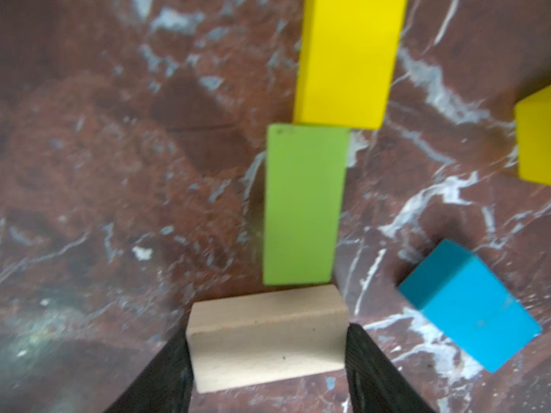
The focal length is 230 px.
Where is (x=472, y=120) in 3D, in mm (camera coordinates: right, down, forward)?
(73, -30, 87)

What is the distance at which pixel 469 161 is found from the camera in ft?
0.303

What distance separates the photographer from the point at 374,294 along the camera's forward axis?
0.347 ft

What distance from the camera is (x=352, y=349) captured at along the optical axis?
3.43 inches

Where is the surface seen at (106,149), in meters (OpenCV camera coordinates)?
(-0.054, -0.017, 0.073)

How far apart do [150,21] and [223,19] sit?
0.81 inches

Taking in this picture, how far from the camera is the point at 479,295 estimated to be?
0.095m

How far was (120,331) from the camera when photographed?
3.67 inches

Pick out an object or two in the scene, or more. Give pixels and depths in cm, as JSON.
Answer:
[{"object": "tan block", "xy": [266, 342], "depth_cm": 8.5}]

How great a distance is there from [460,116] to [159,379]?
130mm

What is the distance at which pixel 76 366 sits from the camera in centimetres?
9.5

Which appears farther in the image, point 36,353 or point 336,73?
point 36,353

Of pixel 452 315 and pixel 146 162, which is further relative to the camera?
pixel 452 315

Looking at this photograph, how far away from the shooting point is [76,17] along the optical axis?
6.2cm

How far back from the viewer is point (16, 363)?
91 millimetres

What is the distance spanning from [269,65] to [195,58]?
0.023 meters

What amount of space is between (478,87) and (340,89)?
0.189 ft
